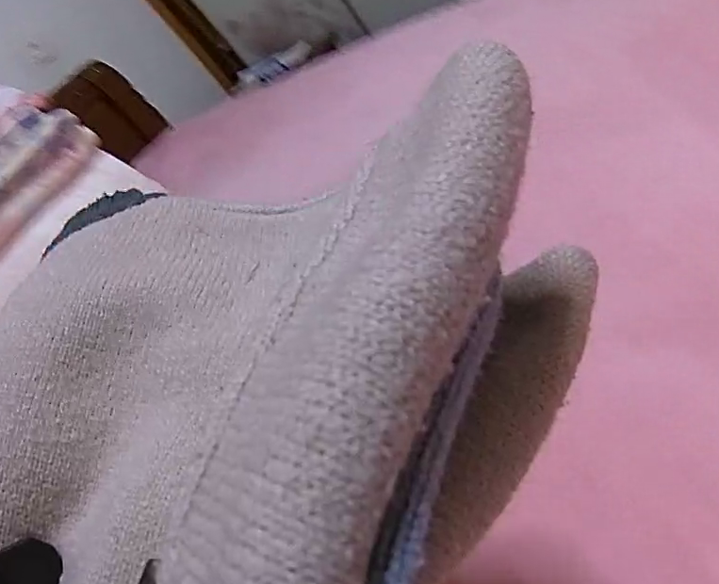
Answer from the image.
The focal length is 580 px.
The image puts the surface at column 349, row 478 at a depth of 70 millimeters.
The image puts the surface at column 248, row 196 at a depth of 1053 millimeters.
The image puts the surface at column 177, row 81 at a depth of 2198 millimeters.
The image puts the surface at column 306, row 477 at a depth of 70 millimeters.
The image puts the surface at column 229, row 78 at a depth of 2399 millimeters.
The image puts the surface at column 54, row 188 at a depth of 904 millimeters.
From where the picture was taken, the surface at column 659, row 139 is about 519 millimeters away.
